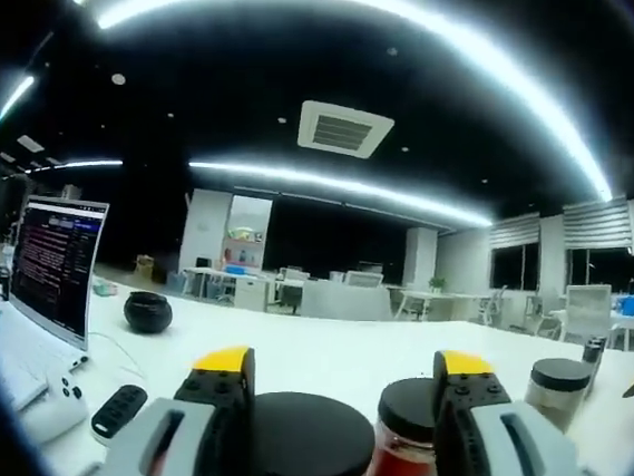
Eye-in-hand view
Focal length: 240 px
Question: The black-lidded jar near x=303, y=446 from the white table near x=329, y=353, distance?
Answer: 49.0 centimeters

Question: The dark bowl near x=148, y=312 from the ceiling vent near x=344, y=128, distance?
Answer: 245.4 centimeters

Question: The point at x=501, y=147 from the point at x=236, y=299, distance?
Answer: 384.5 centimeters

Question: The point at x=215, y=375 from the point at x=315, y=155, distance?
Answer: 331.2 centimeters

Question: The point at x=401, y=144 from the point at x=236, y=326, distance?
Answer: 268.6 centimeters

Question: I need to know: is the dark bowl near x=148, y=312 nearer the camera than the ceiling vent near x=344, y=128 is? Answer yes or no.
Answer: yes

